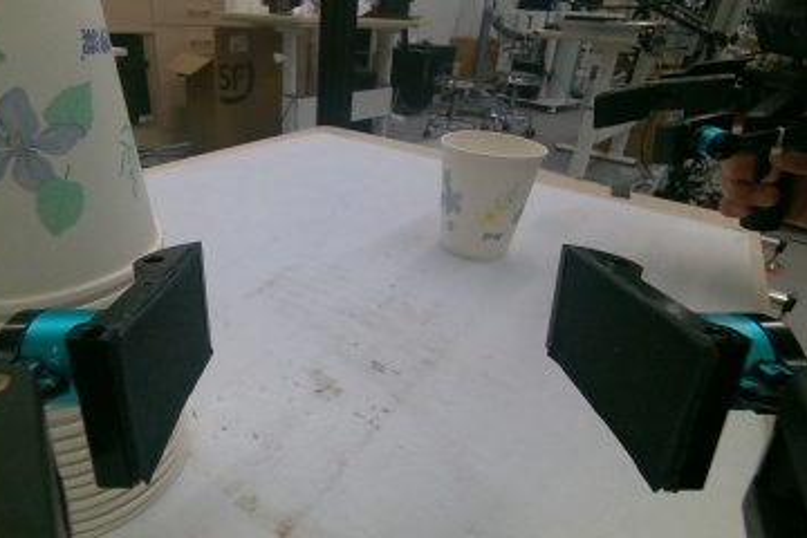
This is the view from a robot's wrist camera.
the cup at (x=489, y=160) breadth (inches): 2.3
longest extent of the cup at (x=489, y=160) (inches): 3.8
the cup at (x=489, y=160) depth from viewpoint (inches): 12.5
